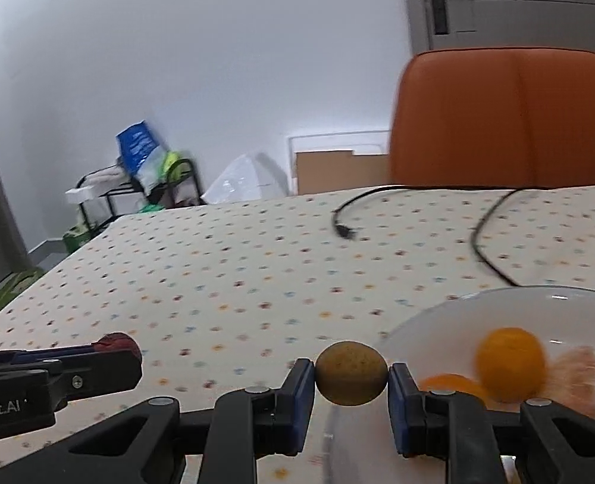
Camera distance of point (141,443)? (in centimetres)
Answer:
The depth is 7.3 cm.
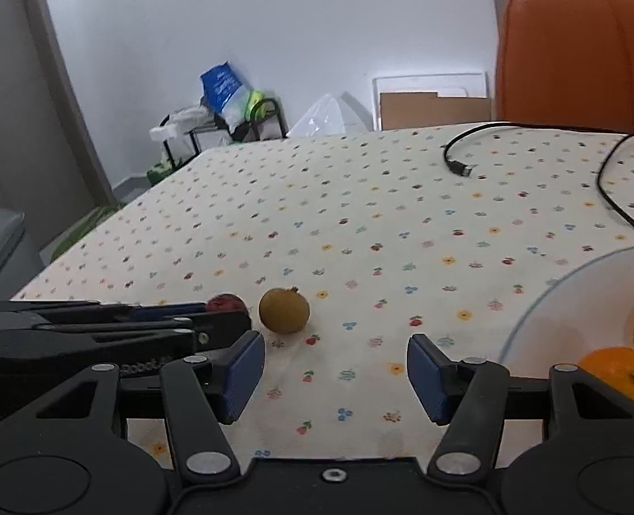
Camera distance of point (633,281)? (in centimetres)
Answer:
The depth is 16.0 cm.
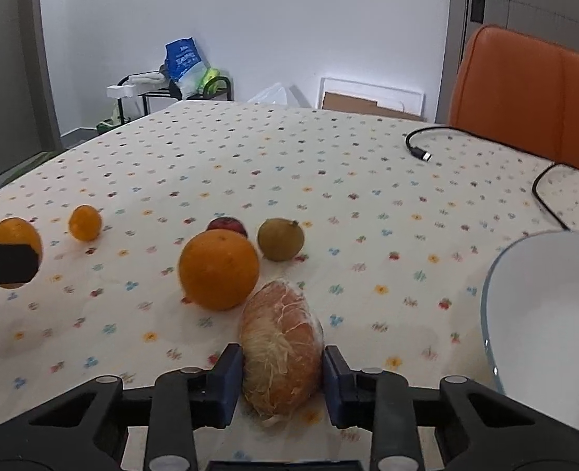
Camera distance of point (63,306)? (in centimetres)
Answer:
The depth is 19.8 cm.
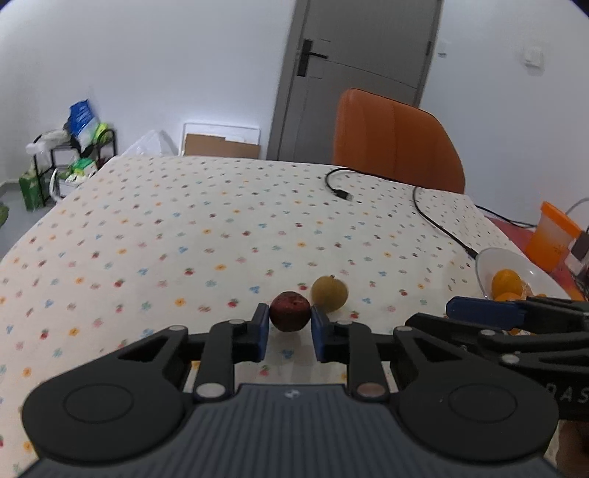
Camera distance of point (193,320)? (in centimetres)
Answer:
The depth is 16.8 cm.
